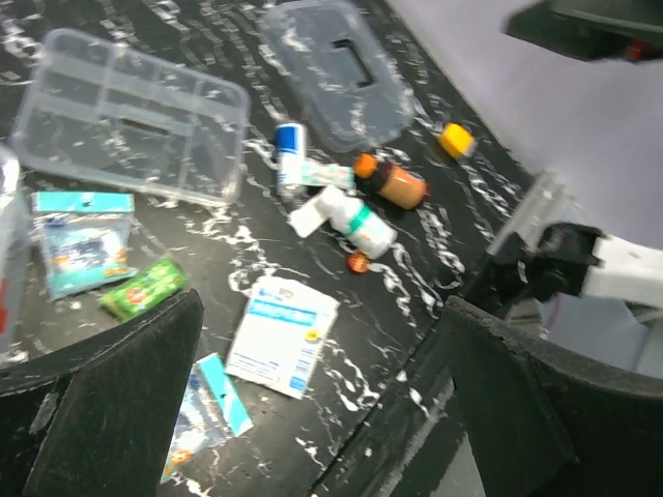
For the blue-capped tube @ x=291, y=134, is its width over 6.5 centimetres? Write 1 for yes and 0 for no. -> 0
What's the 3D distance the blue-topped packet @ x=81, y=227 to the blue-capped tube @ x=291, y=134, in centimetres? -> Roughly 24.6 centimetres
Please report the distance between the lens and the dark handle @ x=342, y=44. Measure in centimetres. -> Roughly 59.0 centimetres
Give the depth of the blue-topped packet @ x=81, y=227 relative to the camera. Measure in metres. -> Roughly 0.369 metres
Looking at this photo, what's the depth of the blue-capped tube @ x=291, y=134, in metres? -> Roughly 0.482 metres
